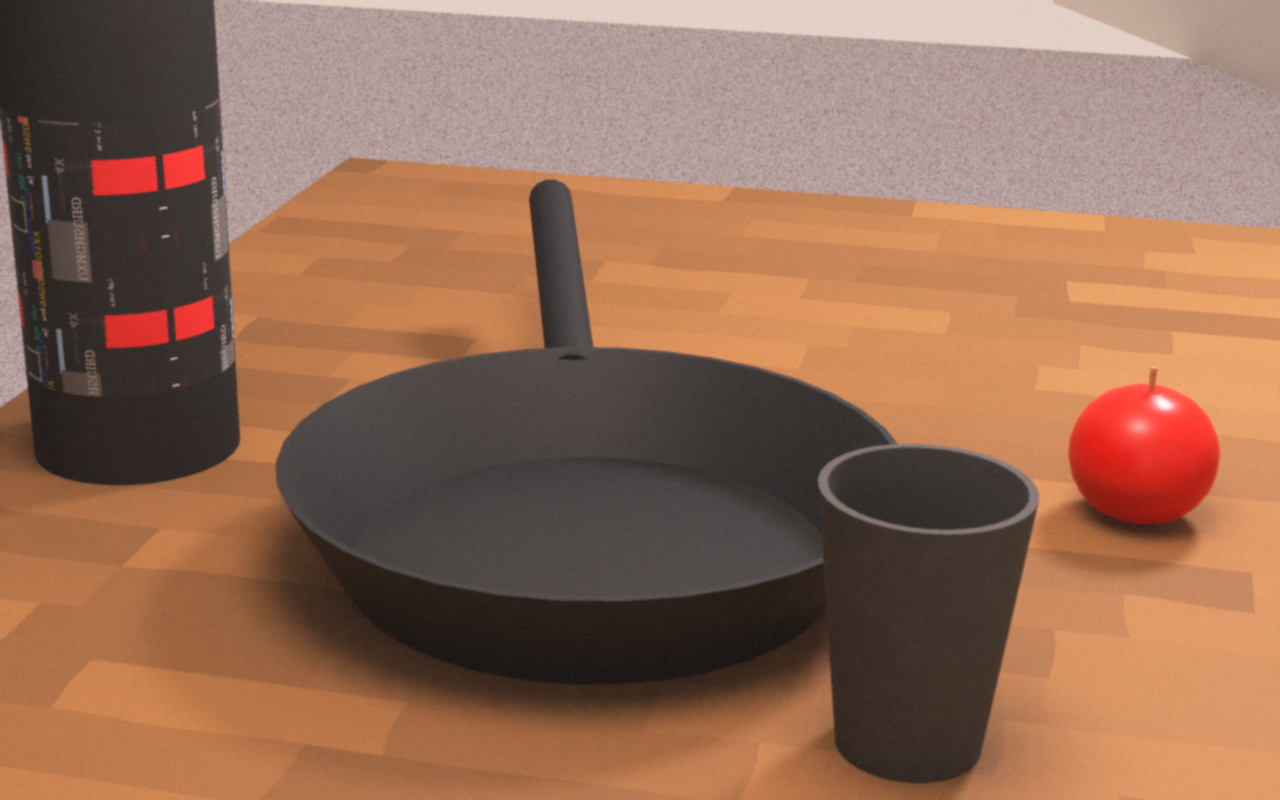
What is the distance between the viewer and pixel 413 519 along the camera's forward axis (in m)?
0.800

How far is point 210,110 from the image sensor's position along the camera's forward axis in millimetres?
810

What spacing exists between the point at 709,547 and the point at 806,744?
0.141 metres

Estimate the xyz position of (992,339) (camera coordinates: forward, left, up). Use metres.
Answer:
(1.024, -0.181, 0.031)

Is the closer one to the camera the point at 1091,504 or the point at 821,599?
the point at 821,599

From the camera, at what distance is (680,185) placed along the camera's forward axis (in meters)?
1.285

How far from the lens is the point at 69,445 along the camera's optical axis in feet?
2.732

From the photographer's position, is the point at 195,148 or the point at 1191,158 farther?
the point at 1191,158

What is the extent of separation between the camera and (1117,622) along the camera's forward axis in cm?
73.8

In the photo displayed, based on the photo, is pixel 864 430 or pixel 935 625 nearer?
pixel 935 625

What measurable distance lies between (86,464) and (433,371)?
0.491ft

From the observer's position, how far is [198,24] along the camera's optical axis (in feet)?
2.599

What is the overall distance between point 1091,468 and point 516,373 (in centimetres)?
24.6

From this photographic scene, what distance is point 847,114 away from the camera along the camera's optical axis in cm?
429.2

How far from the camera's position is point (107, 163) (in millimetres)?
784

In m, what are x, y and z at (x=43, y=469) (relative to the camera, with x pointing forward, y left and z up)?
(0.849, 0.254, -0.030)

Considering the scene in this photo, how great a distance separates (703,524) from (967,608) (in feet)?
0.689
